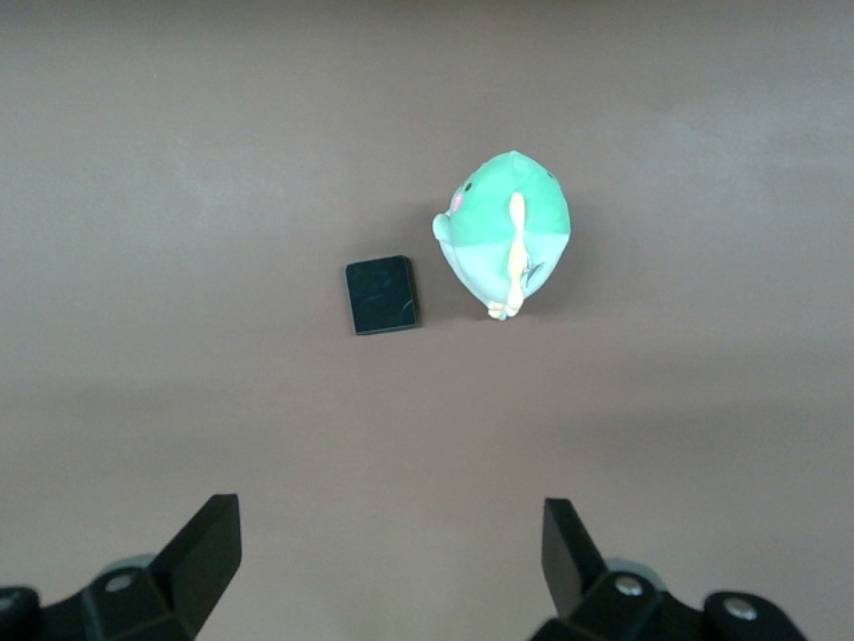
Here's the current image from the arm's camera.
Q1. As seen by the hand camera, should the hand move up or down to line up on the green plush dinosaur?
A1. Camera frame says up.

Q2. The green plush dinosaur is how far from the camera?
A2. About 0.412 meters.

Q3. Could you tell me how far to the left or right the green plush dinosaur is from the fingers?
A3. My estimate is 0.071 meters to the right.

